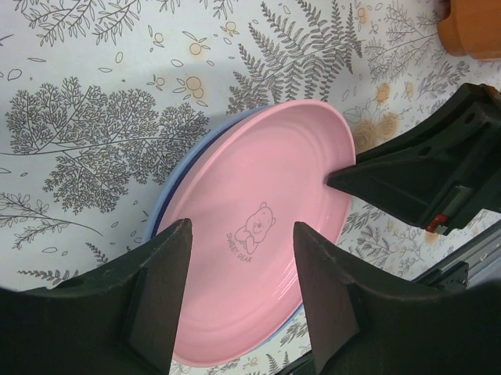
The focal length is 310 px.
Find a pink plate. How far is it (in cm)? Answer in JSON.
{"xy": [256, 183], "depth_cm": 22.4}
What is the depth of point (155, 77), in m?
0.212
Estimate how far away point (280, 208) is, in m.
0.253
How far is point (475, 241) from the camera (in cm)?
52.7
